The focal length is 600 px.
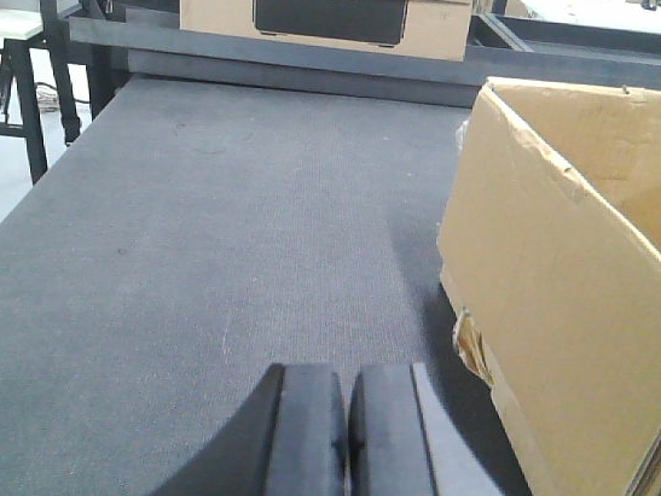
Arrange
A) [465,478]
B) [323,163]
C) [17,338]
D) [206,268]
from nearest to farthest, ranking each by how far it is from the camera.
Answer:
[465,478] → [17,338] → [206,268] → [323,163]

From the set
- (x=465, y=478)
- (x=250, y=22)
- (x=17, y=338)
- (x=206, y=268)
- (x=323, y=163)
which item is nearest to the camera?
(x=465, y=478)

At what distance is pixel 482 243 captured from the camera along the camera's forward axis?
1.517 ft

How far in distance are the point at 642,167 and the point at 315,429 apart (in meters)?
0.563

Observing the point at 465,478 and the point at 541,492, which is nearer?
the point at 465,478

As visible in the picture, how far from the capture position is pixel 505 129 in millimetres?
429

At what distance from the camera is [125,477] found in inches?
14.56

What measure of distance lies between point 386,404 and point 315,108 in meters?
0.954

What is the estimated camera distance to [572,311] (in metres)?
0.334

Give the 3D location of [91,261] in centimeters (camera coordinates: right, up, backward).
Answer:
(-22.4, -1.2, -56.3)

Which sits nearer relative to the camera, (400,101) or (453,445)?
(453,445)

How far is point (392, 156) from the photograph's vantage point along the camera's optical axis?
33.95 inches

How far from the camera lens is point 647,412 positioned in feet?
0.887

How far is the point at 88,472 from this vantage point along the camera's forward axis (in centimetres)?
36.9

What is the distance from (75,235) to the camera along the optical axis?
1.958 feet

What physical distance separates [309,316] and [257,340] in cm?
5.6

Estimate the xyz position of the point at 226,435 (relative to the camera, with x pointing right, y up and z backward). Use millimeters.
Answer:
(-14, -26, -84)

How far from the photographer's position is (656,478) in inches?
10.61

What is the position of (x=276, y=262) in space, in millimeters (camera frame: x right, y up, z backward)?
(-54, -14, -593)

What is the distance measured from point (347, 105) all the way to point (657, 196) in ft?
1.904

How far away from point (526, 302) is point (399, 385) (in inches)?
12.46

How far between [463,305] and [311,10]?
2.342 feet

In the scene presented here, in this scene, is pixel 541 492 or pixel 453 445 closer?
pixel 453 445
